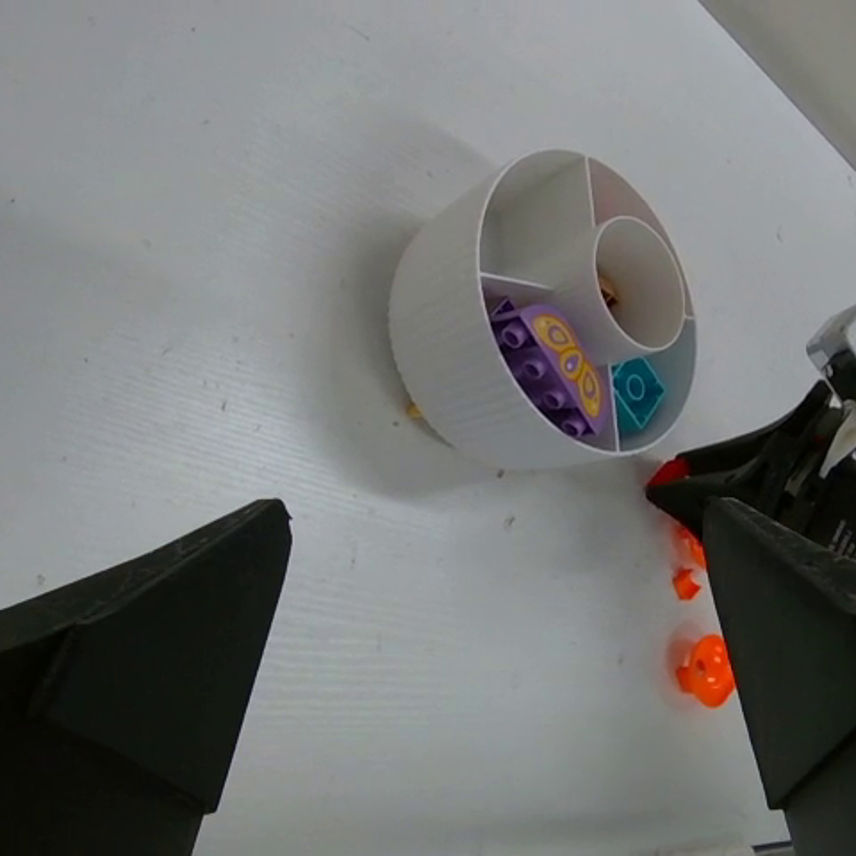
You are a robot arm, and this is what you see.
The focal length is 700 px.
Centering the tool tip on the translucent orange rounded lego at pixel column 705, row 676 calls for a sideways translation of 12.8 centimetres to the right.
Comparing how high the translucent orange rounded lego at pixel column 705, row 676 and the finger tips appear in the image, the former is lower.
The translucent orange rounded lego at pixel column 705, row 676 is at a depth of 45.4 centimetres.
